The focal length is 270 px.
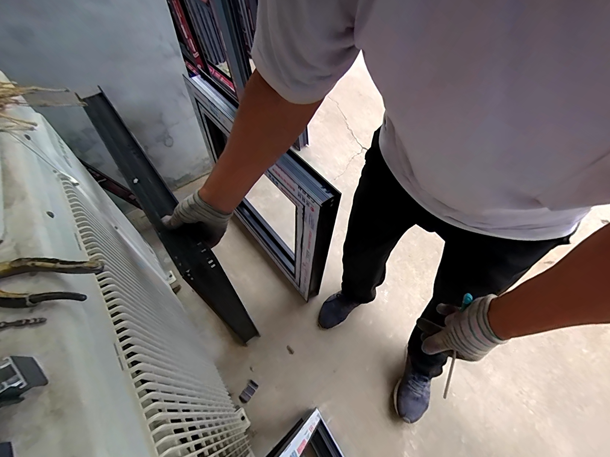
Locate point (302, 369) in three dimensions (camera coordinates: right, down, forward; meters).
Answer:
(-0.011, 0.531, 1.018)

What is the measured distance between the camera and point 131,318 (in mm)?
700

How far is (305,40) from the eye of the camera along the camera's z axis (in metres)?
0.253

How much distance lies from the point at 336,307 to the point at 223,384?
1.628 feet

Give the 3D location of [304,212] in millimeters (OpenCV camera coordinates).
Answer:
(-2, -42, 704)

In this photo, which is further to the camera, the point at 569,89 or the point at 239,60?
the point at 239,60

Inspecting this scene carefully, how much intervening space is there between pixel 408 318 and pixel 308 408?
52.4 cm

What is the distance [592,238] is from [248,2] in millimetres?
1239

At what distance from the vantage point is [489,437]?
3.024 ft

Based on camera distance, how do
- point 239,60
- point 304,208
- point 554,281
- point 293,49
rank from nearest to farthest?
point 293,49, point 554,281, point 304,208, point 239,60

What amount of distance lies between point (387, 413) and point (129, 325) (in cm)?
87.7

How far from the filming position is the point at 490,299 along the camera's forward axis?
1.367 feet

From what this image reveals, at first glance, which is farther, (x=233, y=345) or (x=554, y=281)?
(x=233, y=345)

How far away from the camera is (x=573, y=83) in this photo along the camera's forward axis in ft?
0.566

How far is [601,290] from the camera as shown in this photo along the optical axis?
0.295 m

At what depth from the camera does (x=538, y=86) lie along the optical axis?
0.608ft

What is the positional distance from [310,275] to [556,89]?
2.682 ft

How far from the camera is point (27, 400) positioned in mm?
240

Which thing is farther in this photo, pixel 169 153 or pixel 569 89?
pixel 169 153

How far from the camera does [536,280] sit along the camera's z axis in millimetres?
361

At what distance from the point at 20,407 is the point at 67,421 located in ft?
0.150

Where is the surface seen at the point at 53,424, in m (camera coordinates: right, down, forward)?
(-0.215, 0.168, 0.231)

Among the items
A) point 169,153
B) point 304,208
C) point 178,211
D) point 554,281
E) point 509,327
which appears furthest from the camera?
point 169,153
